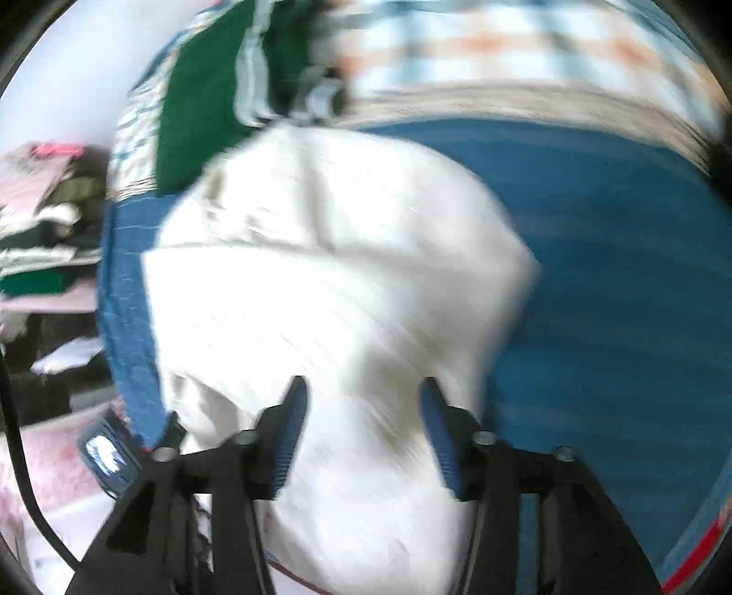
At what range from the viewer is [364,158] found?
15.7 centimetres

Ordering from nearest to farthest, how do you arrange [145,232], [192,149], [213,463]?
[213,463]
[192,149]
[145,232]

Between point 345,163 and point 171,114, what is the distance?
0.256 m

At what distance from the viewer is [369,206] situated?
0.159 metres

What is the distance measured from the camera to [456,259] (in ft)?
0.461

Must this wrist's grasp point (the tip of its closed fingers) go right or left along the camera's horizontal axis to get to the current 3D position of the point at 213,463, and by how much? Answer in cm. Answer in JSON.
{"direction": "left", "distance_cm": 4.5}

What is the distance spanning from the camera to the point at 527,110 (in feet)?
0.366

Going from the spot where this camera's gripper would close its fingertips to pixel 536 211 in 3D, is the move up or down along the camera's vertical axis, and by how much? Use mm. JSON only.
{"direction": "up", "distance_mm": 86}

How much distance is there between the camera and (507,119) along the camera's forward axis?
11.9cm

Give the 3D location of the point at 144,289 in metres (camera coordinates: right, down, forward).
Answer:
(-0.346, -0.032, 0.339)

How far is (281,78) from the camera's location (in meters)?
0.174

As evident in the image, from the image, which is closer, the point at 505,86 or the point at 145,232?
the point at 505,86

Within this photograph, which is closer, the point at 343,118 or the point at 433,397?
the point at 433,397

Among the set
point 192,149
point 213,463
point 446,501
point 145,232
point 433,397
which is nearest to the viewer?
point 213,463

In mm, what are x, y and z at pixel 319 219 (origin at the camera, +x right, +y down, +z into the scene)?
(-30, -58, 172)

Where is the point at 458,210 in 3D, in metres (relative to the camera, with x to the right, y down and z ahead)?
(0.048, -0.053, 0.137)

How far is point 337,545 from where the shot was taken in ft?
0.620

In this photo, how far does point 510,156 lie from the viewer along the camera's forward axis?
0.120 meters

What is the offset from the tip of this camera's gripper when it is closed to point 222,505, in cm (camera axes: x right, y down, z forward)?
(-3.6, 1.0, -8.0)

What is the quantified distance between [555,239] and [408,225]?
8.0 cm

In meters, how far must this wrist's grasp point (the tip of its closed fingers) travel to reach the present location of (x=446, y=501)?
0.096

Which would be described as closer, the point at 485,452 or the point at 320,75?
the point at 485,452

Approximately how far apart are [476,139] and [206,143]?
0.261 meters

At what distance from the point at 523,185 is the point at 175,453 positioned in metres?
0.187

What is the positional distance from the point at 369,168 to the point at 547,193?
0.339 feet

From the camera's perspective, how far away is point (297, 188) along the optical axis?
6.89 inches

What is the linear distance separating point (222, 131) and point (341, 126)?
143 mm
